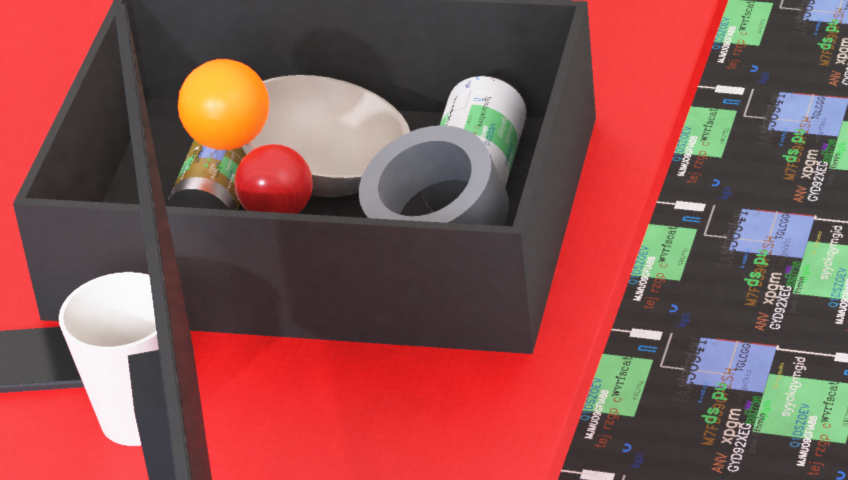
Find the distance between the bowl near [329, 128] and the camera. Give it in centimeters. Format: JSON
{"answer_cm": 245}
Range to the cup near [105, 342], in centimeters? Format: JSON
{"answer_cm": 222}
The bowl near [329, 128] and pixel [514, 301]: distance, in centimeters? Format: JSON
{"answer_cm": 32}
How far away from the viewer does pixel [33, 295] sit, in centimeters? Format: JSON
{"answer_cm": 235}
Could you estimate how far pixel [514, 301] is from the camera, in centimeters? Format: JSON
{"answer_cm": 221}
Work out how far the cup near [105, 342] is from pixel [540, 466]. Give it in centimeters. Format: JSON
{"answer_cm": 35}
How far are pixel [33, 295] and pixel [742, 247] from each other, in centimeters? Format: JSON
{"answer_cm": 126}
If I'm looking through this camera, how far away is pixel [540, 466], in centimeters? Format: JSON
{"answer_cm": 214}
